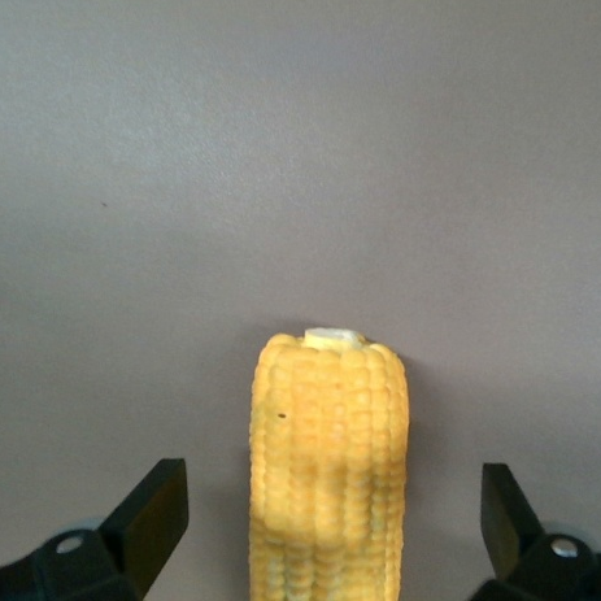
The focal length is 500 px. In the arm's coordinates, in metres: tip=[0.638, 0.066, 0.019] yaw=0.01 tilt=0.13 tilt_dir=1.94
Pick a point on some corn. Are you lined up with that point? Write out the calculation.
Corn: pixel (330, 460)
Where the gripper would land: (338, 474)
Offset right in the image ≈ 0.000 m
Offset up in the image ≈ 0.013 m
Image right, in the arm's axes = (cos(yaw), sin(yaw)) = (cos(0.01), sin(0.01)) = (1.000, 0.010)
Image up, in the arm's axes = (-sin(yaw), cos(yaw)) = (-0.010, 1.000)
Move = offset right × image right + offset up × image up = 0.000 × (1.000, 0.010) + 0.013 × (-0.010, 1.000) = (0.000, 0.013) m
Goal = tip + move = (0.638, 0.066) + (0.000, 0.013) = (0.638, 0.079) m
Distance to move = √(0.000² + 0.013²) = 0.013 m
Lined up (within 0.02 m)? 0.013 < 0.02, so yes
